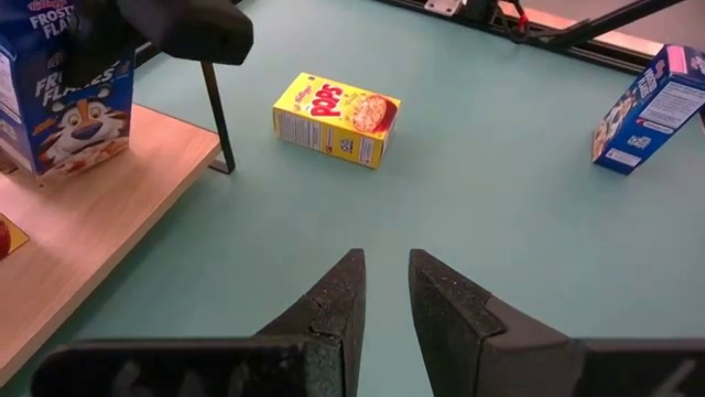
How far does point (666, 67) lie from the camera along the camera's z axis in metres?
0.346

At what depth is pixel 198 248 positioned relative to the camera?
1.009ft

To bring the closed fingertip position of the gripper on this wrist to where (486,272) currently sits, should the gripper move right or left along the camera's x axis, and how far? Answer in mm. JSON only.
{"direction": "right", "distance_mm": 108}

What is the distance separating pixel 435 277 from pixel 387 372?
207 mm

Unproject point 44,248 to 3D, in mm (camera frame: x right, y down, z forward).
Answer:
(-218, 33, 247)

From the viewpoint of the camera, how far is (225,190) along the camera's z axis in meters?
0.349

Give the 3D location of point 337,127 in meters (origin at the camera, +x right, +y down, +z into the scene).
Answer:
(-0.018, -0.074, 0.357)

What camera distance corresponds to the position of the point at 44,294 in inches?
8.98

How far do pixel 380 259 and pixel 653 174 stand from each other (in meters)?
0.361

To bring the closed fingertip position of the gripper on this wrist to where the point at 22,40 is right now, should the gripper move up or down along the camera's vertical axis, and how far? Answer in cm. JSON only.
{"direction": "up", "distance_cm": 10.3}

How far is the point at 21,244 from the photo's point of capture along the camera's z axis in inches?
9.68

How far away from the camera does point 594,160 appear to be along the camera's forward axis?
422 millimetres

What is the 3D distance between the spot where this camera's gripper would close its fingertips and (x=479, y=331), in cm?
5.1

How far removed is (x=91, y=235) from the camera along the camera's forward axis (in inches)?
10.11

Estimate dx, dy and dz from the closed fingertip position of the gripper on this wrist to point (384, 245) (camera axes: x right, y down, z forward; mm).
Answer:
(17, 21, 218)

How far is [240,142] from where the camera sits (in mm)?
390

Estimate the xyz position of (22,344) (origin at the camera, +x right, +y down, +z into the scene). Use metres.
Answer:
(-0.197, 0.084, 0.210)

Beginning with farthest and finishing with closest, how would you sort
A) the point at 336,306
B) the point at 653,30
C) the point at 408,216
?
the point at 653,30, the point at 408,216, the point at 336,306

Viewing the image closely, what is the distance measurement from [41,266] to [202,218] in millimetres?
116

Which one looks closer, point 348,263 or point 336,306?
point 336,306

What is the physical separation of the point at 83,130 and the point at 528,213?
39.7cm

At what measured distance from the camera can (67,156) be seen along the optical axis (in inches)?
10.20

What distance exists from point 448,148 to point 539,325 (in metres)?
0.371

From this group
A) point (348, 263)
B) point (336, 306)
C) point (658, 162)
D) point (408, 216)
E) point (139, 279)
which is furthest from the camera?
point (658, 162)

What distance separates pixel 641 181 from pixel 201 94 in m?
0.535

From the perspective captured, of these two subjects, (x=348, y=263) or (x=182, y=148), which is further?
(x=182, y=148)
